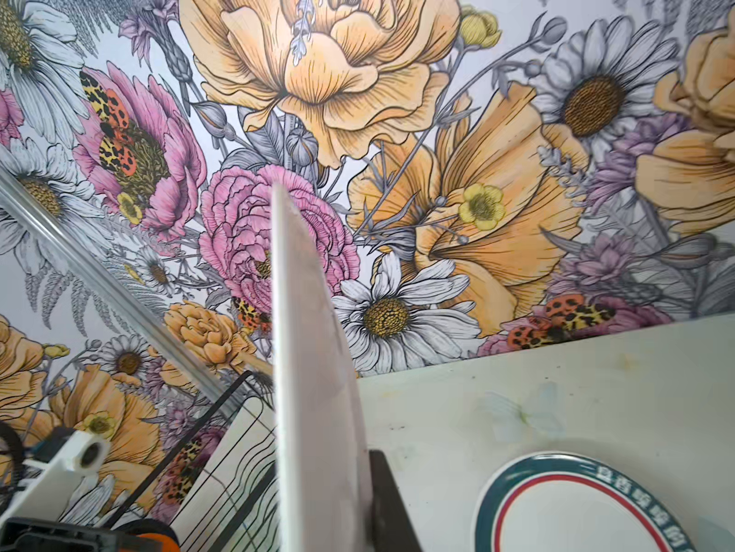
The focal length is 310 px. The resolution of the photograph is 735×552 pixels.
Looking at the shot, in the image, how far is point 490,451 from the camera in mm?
427

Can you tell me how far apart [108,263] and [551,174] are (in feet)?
3.087

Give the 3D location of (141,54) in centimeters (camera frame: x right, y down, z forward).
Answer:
(-33.6, -30.6, 45.5)

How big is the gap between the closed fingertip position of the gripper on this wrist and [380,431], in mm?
507

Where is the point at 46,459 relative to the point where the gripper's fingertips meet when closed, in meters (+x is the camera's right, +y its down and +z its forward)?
(-0.284, 0.098, 0.163)

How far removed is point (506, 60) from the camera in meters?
0.352

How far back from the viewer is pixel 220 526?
1.887ft

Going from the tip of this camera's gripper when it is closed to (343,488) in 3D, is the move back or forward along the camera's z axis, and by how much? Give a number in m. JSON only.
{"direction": "back", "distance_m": 0.023}

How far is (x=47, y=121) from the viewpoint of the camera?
56.0cm

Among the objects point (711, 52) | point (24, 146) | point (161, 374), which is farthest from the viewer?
point (161, 374)

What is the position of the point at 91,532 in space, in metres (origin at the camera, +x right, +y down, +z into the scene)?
(-0.208, 0.179, 0.210)

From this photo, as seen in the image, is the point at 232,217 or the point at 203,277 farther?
the point at 203,277

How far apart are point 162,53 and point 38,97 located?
0.307 meters

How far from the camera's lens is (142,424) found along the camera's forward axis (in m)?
0.736

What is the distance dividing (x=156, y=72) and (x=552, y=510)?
29.16 inches

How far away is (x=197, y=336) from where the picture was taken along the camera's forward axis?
0.810 meters

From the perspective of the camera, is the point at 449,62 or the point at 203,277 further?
the point at 203,277

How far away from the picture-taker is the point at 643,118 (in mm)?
350

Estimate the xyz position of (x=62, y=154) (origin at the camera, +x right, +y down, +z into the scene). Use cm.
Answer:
(-60.7, -22.6, 59.3)

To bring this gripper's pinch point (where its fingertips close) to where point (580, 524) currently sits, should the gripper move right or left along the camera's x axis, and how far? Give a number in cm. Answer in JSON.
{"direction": "right", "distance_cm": 21.7}

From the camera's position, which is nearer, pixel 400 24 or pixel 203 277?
pixel 400 24

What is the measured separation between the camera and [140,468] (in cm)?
70.5

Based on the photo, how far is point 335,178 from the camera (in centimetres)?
47.4

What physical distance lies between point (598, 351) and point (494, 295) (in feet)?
0.511

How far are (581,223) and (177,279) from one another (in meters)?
0.781

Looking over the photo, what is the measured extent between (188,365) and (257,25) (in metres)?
0.804

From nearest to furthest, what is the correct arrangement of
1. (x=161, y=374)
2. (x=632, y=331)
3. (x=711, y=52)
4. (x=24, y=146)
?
(x=711, y=52) → (x=632, y=331) → (x=24, y=146) → (x=161, y=374)
